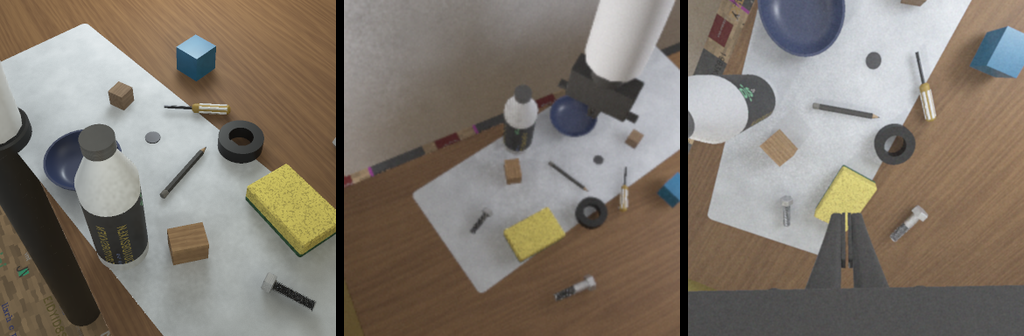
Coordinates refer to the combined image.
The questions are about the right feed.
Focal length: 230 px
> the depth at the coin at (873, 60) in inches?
12.0
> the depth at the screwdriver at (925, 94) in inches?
12.4
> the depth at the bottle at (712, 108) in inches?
7.0
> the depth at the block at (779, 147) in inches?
12.4
